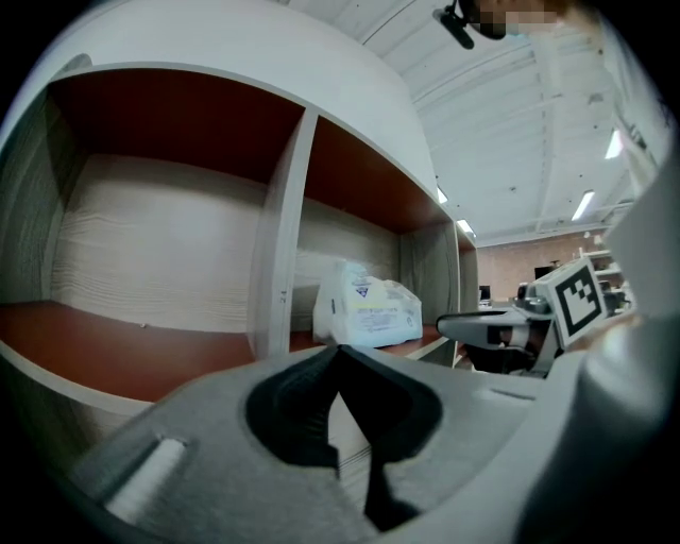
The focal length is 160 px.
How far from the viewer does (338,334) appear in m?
0.140

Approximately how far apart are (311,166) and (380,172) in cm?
8.1

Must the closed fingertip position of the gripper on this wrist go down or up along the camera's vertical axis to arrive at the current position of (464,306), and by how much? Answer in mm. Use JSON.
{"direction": "down", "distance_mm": 59}

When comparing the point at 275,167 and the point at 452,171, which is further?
the point at 452,171

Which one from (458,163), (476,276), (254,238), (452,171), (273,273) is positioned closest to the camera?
(273,273)

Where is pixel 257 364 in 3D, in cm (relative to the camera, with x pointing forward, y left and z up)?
(7.5, 4.6, -5.2)

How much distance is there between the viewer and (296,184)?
88mm

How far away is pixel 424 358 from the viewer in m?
0.279

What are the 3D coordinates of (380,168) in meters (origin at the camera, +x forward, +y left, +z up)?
(0.163, -0.046, 0.117)

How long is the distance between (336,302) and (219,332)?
0.142 m

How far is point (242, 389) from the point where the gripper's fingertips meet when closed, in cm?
7.6

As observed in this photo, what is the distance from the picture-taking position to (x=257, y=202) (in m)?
0.190

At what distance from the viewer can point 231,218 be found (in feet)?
0.558

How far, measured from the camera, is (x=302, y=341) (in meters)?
0.165

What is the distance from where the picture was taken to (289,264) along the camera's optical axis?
8.3 cm

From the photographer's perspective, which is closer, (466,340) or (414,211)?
(466,340)

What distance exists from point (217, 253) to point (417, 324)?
0.876 ft

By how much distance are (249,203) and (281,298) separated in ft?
0.560

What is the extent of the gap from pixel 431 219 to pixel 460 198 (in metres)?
3.282

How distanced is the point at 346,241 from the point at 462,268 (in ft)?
1.374

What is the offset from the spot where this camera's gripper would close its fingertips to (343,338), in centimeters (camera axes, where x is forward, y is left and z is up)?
(2.5, 0.5, -0.7)

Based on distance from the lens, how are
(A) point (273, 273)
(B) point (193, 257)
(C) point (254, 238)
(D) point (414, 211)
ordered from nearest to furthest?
(A) point (273, 273), (B) point (193, 257), (C) point (254, 238), (D) point (414, 211)

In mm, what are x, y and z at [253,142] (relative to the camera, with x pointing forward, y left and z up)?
(124, 88, 129)

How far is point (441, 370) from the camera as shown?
6.5cm

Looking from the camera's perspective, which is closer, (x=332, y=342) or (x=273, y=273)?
(x=273, y=273)

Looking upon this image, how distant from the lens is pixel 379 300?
175 mm

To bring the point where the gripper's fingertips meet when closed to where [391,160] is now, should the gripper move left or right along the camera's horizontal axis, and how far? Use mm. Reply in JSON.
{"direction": "right", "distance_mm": 48}
